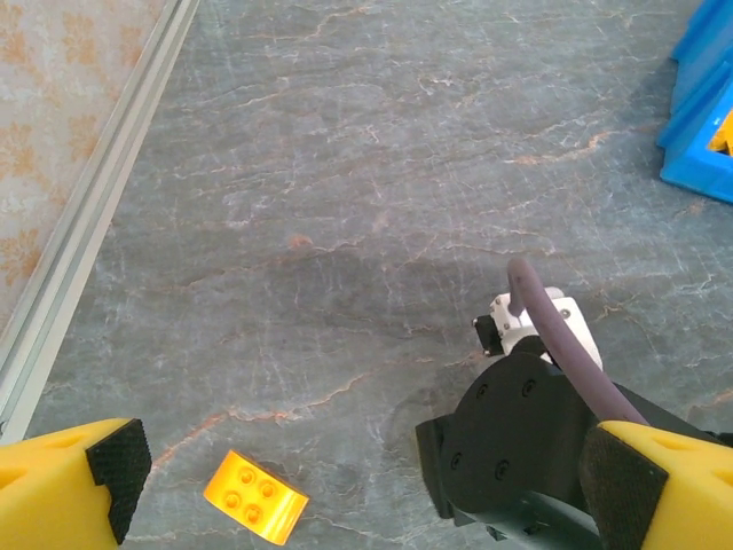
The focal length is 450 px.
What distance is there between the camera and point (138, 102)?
46.7cm

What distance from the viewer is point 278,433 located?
335 mm

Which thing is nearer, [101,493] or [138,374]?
[101,493]

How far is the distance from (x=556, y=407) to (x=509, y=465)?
2.3 cm

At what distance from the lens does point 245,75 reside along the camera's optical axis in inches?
18.92

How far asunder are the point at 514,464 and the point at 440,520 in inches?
8.48

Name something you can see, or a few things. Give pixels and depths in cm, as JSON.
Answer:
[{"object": "table", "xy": [344, 171], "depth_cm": 43.3}]

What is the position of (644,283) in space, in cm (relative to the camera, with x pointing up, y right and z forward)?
(-0.7, 24.9, 39.3)

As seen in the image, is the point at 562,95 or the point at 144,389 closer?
the point at 144,389

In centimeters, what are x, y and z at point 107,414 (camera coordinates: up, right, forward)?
(-10.4, -19.1, 33.7)

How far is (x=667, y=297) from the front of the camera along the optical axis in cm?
38.8

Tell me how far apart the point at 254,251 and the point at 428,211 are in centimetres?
16.2

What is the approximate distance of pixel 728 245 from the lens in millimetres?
411

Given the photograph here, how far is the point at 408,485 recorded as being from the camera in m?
0.323

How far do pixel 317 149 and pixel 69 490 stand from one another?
1.327ft

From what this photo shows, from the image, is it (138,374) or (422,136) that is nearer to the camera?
(138,374)

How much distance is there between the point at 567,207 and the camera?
1.387ft

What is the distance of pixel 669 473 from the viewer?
0.069 meters
